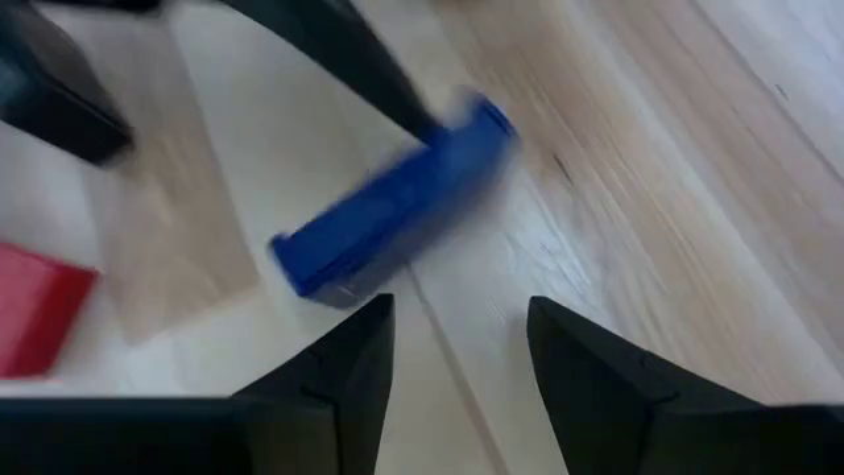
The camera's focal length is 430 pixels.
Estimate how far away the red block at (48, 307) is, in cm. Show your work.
Physical span ≈ 3.4 cm
Edge pixels: (48, 257), (48, 370)
Span in pixels = 370 - 257 = 113 px
Distance from the camera = focal length · physical span / span in pixels = 430 · 3.4 / 113 = 12.9 cm
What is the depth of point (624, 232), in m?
0.123
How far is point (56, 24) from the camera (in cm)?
15.4
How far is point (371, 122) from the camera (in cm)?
14.0
